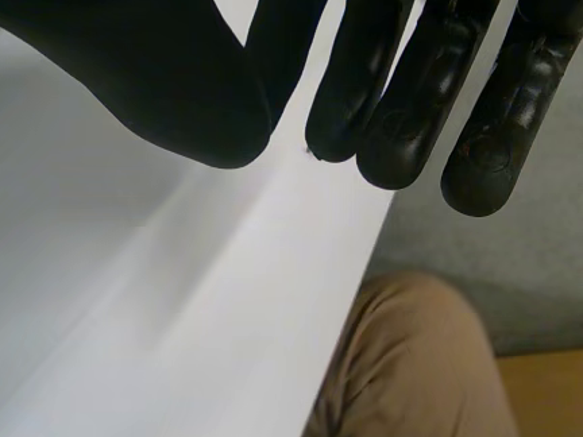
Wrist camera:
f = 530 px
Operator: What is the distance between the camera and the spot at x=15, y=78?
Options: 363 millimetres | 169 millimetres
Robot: 363 millimetres
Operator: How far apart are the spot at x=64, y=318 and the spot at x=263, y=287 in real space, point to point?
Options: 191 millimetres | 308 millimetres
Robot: 191 millimetres
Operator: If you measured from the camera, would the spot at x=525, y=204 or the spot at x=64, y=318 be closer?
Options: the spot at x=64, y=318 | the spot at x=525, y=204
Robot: the spot at x=64, y=318
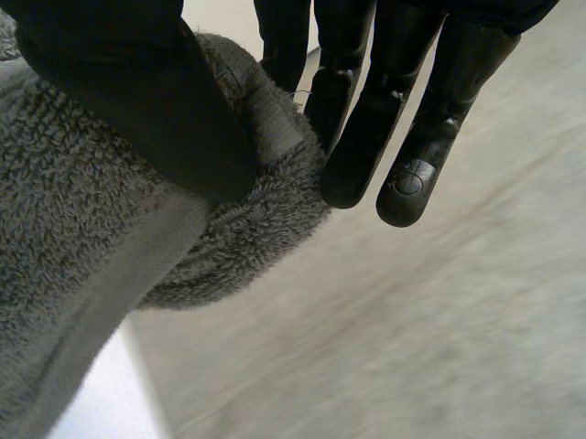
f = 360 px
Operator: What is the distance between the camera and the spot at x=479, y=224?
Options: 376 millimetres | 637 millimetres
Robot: 637 millimetres
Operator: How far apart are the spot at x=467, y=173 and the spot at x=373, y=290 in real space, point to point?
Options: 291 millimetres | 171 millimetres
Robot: 291 millimetres
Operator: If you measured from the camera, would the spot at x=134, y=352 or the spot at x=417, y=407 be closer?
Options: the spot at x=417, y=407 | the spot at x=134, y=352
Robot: the spot at x=417, y=407
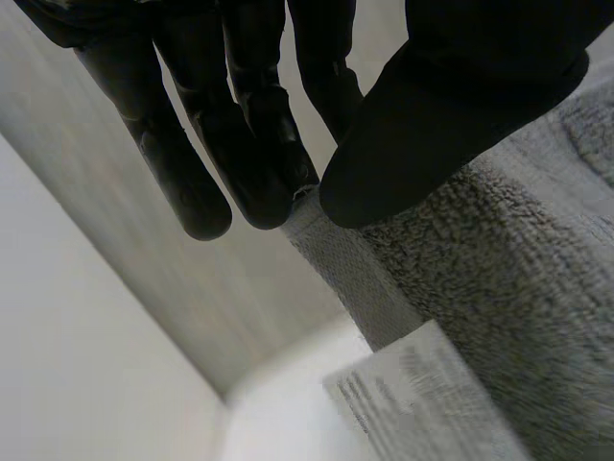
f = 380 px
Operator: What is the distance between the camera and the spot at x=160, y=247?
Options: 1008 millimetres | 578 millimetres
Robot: 578 millimetres
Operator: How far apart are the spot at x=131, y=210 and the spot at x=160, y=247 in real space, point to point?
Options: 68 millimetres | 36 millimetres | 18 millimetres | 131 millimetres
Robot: 68 millimetres
